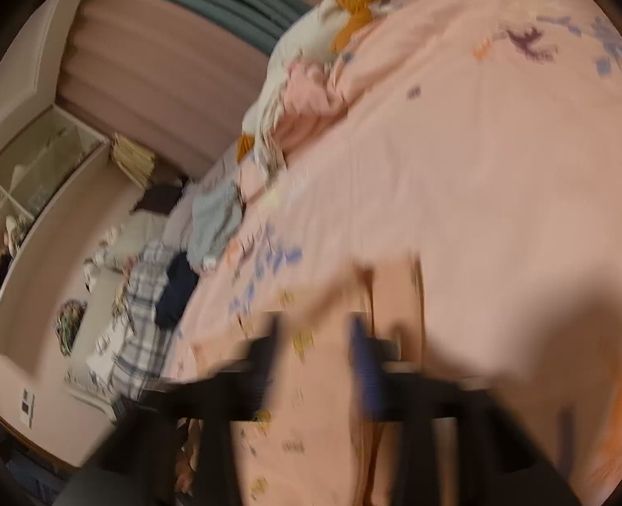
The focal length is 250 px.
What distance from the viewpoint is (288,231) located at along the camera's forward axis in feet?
1.23

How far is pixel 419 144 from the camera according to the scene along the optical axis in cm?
21.9

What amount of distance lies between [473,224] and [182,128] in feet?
5.67

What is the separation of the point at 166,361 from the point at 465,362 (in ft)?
3.07

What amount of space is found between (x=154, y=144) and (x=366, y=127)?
1.71 metres

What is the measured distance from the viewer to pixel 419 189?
19.4 centimetres

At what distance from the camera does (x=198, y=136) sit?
1.39 meters

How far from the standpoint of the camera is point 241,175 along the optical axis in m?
0.69

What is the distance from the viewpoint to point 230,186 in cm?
70.9

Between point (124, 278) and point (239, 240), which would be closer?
point (239, 240)

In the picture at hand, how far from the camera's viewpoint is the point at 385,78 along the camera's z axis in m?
0.37

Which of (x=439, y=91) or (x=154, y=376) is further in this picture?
(x=154, y=376)

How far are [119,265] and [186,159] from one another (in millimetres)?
861

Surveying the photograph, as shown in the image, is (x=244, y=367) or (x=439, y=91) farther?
(x=439, y=91)

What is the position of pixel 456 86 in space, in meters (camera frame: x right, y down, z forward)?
(0.166, -0.194, 0.204)

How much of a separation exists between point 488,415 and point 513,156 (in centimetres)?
16.9

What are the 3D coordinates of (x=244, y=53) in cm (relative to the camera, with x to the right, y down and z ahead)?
(-36.2, -105.3, 97.6)

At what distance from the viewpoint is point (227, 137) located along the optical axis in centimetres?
141.0

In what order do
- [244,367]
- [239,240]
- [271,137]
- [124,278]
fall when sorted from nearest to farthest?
[244,367] < [271,137] < [239,240] < [124,278]

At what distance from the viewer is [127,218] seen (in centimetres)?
135.9

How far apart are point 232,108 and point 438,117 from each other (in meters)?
1.40

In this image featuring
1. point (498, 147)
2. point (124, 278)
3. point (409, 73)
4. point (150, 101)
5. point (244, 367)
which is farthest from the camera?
point (150, 101)

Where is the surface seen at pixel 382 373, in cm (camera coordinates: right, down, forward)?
(2.3, 3.9, 7.1)
